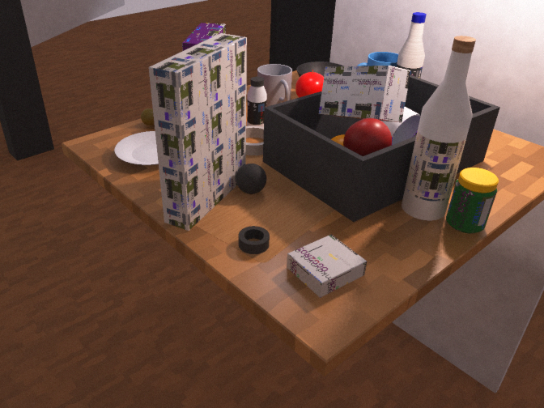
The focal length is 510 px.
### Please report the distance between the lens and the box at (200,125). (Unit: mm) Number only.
785

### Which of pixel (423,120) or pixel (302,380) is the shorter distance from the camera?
pixel (423,120)

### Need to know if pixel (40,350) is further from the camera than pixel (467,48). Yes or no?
Yes

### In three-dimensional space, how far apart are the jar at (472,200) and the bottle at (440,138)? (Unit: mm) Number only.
112

